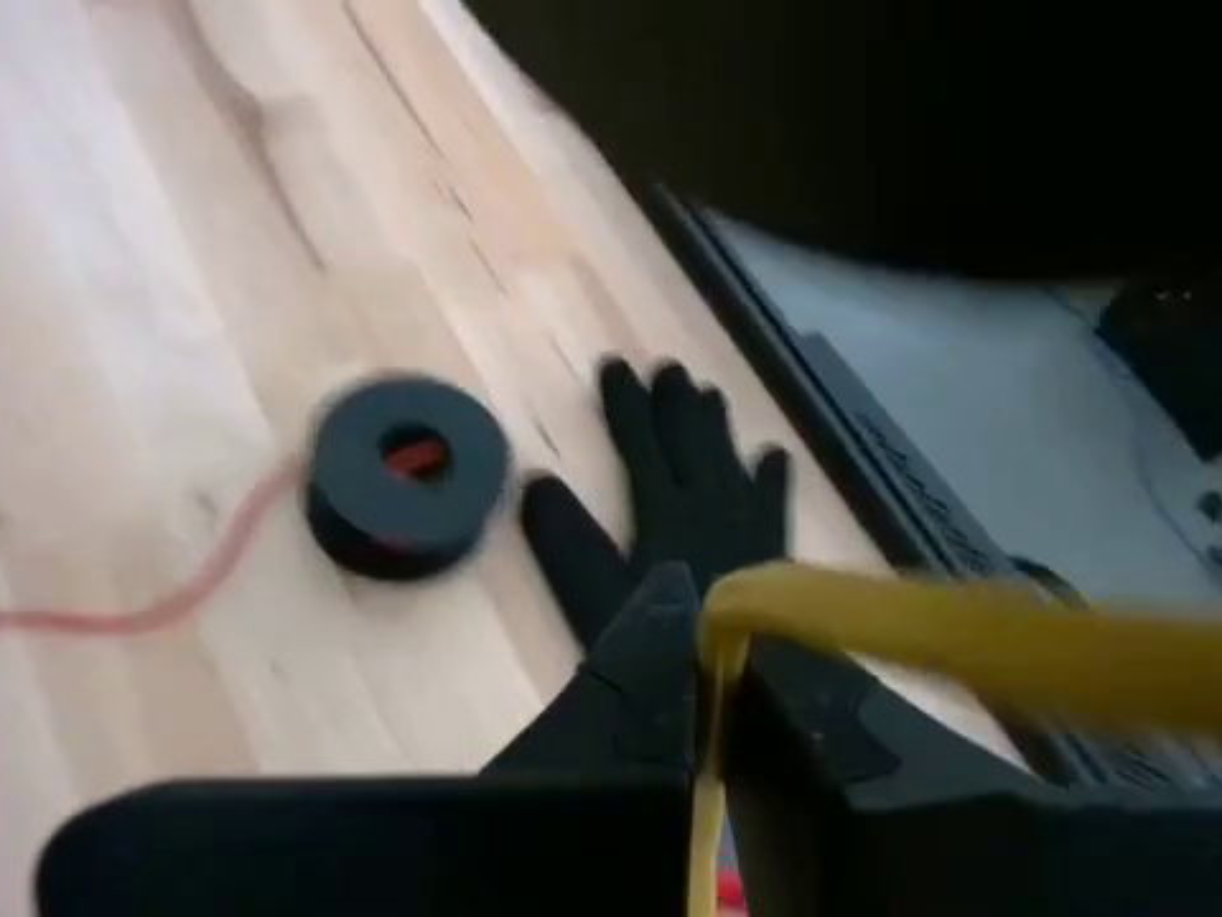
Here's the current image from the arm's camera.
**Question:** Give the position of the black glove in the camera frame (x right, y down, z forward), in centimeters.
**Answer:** [3.4, 1.7, 33.5]

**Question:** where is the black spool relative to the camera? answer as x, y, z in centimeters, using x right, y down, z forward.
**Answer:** [-7.3, -0.2, 28.0]

